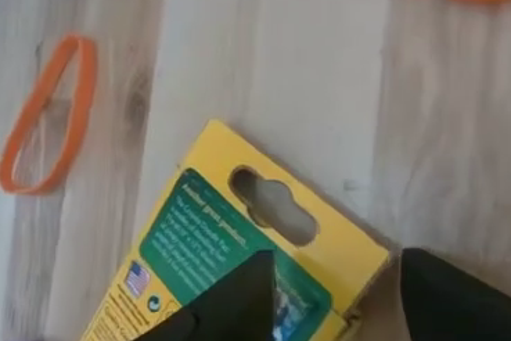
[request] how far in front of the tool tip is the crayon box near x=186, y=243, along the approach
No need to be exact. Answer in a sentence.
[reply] The remaining forward travel before the fingers are even with the crayon box near x=186, y=243 is 17 mm.
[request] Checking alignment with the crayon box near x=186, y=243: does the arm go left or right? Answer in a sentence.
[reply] Measured against the claw, the crayon box near x=186, y=243 lies left.
